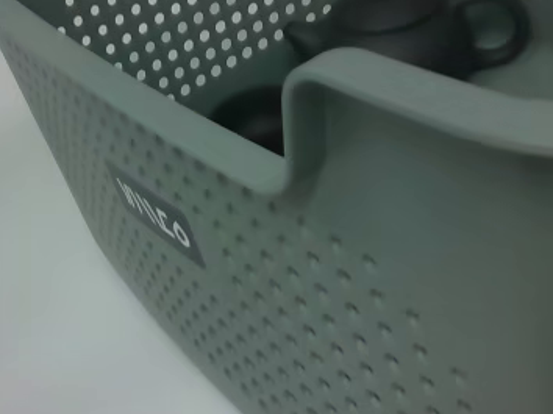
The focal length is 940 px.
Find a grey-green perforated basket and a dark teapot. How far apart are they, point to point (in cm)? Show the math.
Grey-green perforated basket: pixel (428, 296), depth ≈ 17.7 cm
Dark teapot: pixel (397, 17), depth ≈ 45.3 cm
Offset in the image plane ≈ 12.3 cm
Depth offset = 45.3 - 17.7 = 27.6 cm
Total distance = √(offset in the image plane² + depth offset²) = √(12.3² + 27.6²) = 30.2 cm
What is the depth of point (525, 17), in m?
0.47
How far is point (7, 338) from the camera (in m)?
0.43
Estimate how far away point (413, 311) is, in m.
0.19
